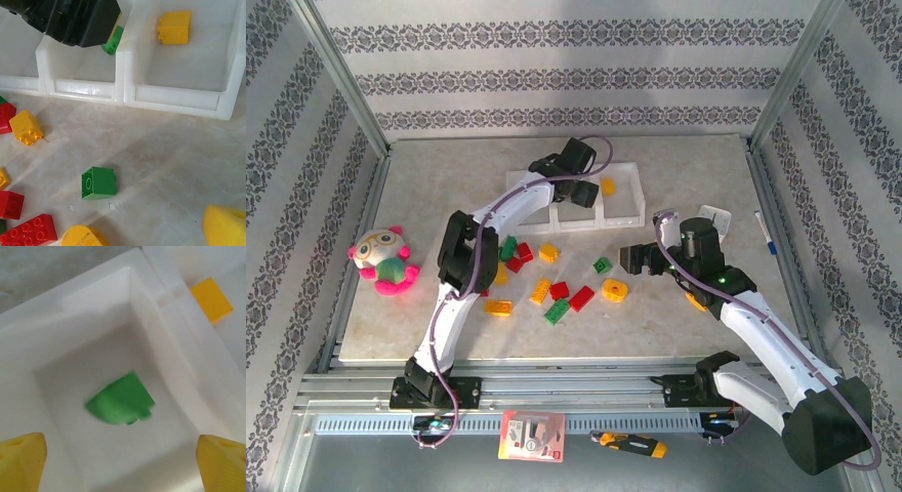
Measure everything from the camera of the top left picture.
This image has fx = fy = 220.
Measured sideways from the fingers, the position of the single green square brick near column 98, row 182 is 0.3 centimeters to the right.
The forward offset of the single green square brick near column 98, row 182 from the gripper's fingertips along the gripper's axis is 12.7 centimeters.
